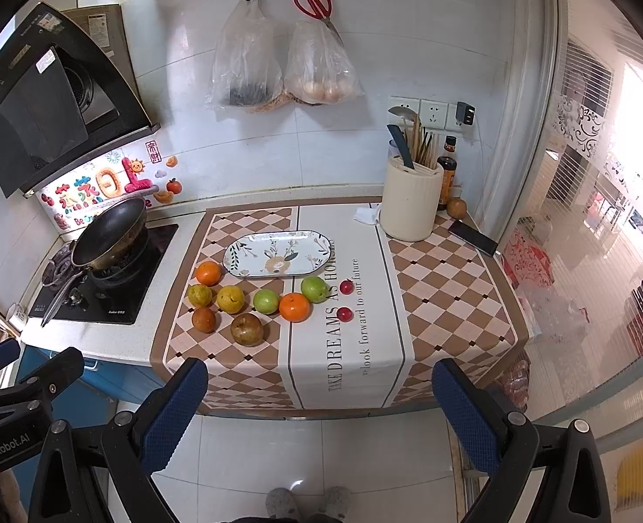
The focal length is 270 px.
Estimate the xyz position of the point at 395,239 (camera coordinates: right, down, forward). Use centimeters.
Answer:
(20.4, -6.4, 73.1)

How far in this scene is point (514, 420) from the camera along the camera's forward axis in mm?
60

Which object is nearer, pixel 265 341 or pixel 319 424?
pixel 265 341

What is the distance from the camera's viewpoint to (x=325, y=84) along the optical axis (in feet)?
1.754

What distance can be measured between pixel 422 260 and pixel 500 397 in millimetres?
815

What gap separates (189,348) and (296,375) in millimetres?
249

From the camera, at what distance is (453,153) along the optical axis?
70.1 cm

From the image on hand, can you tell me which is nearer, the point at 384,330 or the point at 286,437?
the point at 384,330

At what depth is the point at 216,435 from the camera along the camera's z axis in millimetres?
1019

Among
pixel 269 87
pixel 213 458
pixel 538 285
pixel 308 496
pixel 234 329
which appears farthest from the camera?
pixel 213 458

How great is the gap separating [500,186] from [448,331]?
1.607ft

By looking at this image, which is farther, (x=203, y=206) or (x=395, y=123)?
(x=203, y=206)

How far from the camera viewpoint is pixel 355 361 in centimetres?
49.8

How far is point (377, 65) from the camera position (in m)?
0.571

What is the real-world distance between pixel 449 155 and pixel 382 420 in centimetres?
111.8

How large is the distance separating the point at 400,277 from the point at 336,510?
3.125 feet

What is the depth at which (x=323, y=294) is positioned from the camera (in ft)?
1.901

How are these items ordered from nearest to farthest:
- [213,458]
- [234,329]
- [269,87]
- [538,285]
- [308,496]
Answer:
[234,329]
[269,87]
[538,285]
[308,496]
[213,458]

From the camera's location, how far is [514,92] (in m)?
0.506

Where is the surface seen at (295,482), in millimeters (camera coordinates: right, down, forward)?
(-115, 951, 876)

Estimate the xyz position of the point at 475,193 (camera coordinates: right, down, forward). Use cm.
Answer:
(56.2, -25.9, 85.9)

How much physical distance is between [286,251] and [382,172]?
409 millimetres

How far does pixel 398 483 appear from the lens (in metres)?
0.847
